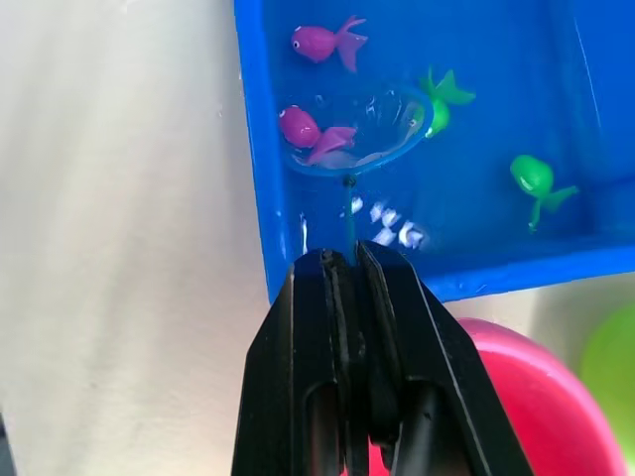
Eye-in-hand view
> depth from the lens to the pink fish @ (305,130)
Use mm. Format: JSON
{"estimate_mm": 207}
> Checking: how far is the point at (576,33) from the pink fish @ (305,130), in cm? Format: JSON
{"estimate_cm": 16.9}
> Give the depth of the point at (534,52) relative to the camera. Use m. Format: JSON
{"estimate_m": 0.225}
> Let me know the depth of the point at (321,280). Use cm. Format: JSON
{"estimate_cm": 7.3}
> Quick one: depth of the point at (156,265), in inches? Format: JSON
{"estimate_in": 8.8}
